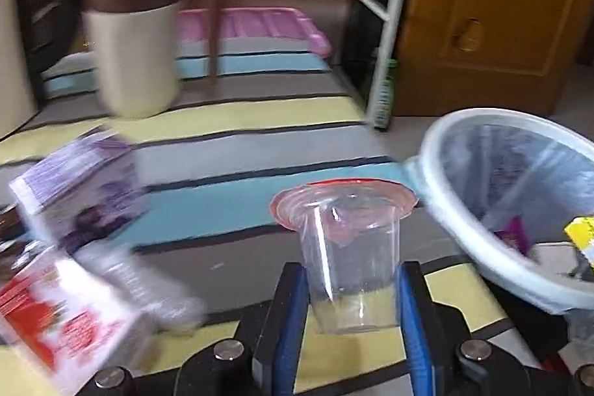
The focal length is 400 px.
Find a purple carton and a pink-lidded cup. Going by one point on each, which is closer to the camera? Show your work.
Purple carton: pixel (82, 194), depth ≈ 17.4 cm
Pink-lidded cup: pixel (346, 220), depth ≈ 11.3 cm
Depths: 11.3 < 17.4
Closer: pink-lidded cup
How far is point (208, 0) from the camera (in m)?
0.265
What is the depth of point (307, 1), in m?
1.260
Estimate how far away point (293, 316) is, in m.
0.097
